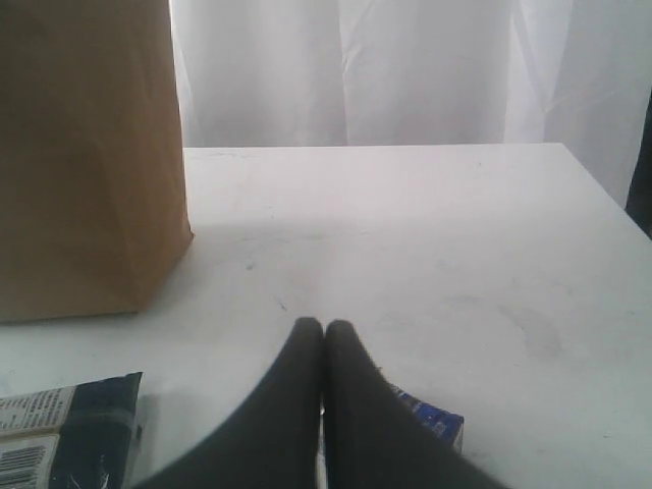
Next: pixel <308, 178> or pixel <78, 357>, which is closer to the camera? pixel <78, 357>
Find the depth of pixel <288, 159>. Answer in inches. 28.1 in
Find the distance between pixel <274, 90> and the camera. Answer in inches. 29.9 in
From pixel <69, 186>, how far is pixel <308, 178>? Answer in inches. 13.4 in
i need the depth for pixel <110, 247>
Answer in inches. 14.7 in
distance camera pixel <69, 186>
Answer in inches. 13.6 in
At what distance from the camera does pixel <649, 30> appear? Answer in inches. 25.4 in
